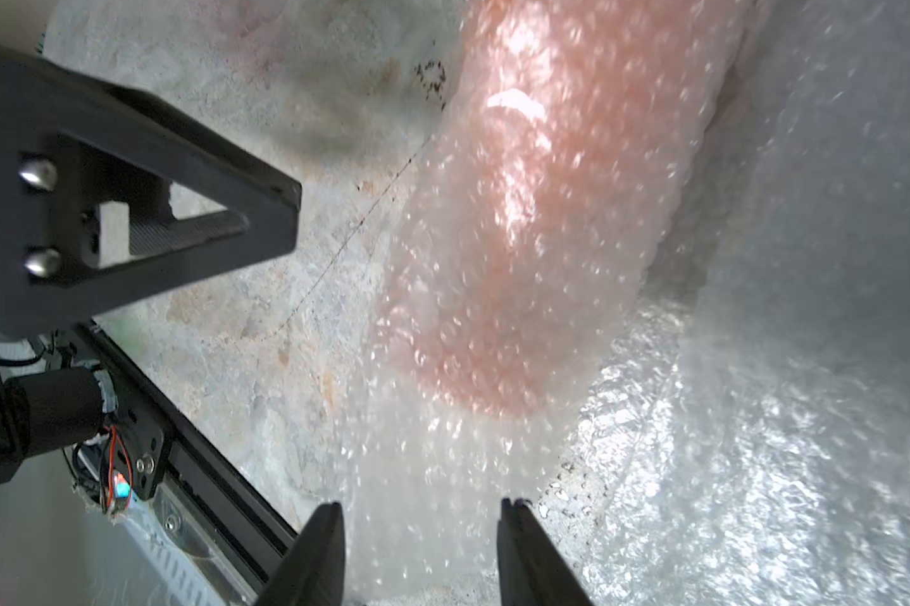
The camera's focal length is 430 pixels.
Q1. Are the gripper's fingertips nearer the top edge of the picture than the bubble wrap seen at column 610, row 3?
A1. no

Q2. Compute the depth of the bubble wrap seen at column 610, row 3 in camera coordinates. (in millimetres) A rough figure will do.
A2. roughly 112mm

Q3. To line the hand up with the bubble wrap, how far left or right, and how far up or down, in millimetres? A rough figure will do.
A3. right by 52mm, then up by 100mm

